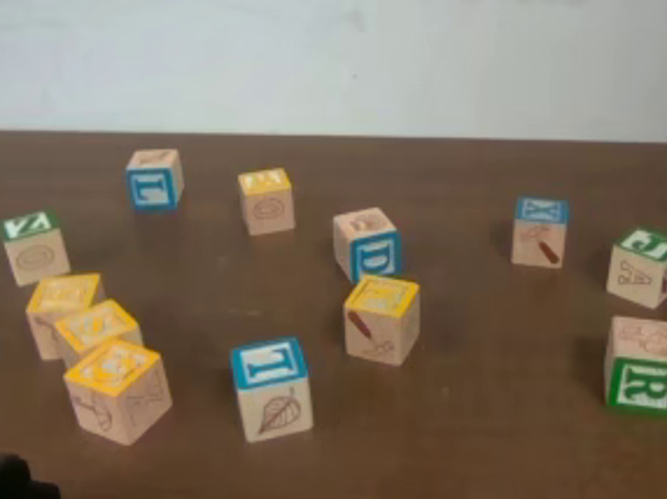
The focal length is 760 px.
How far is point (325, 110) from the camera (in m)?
0.629
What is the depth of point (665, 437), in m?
0.337
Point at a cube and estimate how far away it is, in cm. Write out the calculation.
Position in the image: (117, 378)
Edges: (80, 425), (158, 354)
Apparent size = √((158 - 80)² + (425 - 354)²) = 105 px
True size ≈ 4.7 cm
Depth = focal length × true size / apparent size = 760 × 4.7 / 105 = 34.0 cm
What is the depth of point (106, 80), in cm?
62.5
